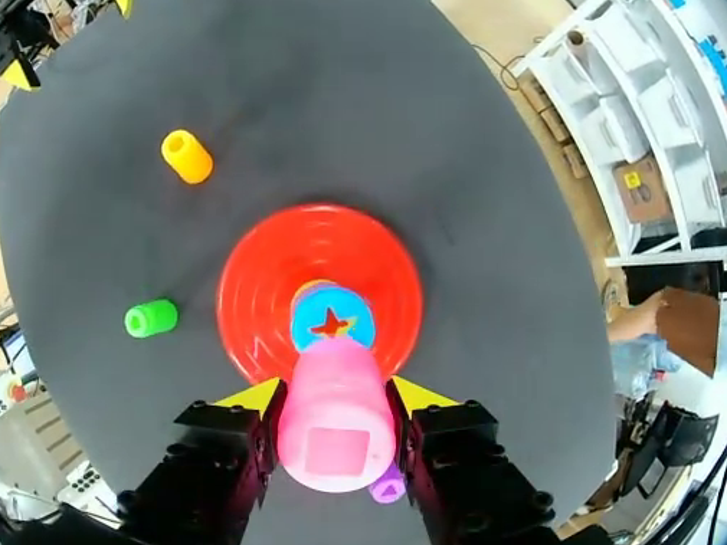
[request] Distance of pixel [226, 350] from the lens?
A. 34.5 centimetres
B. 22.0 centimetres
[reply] B. 22.0 centimetres
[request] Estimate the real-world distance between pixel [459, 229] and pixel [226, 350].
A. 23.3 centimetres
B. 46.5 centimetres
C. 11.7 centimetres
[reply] A. 23.3 centimetres
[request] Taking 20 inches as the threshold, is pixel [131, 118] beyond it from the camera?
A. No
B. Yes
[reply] A. No
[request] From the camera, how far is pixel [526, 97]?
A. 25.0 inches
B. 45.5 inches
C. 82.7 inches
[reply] B. 45.5 inches
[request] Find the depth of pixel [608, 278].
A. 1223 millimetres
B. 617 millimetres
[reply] A. 1223 millimetres
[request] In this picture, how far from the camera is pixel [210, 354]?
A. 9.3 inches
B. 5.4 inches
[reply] A. 9.3 inches
